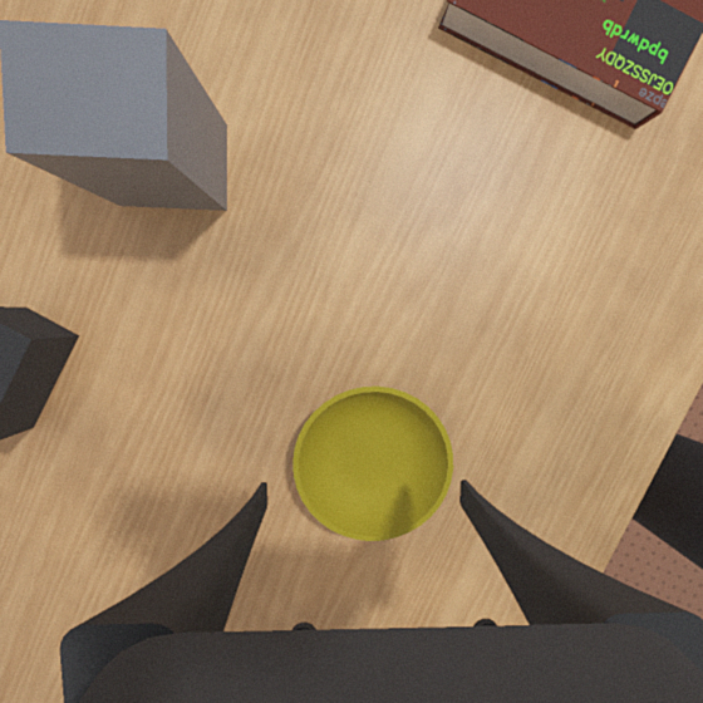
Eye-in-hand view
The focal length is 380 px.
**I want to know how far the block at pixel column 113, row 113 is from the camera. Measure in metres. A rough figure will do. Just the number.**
0.14

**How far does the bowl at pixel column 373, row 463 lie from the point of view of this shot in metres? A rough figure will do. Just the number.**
0.22

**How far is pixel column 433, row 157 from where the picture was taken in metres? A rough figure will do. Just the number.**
0.21

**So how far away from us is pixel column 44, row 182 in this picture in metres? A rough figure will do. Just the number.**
0.21

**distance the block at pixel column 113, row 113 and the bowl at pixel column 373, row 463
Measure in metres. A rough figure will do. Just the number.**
0.20

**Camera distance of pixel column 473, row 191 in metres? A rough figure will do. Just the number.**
0.21

